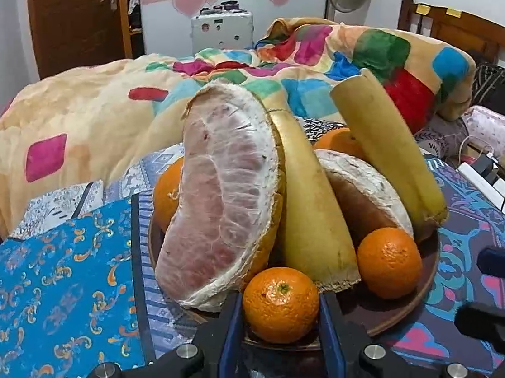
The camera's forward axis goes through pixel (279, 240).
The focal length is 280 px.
Where in 3D space is the big peeled pomelo wedge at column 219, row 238, relative to the camera? Use the camera axes x right, y down, z forward and give the answer in cm.
(-2.6, 0.4, 11.4)
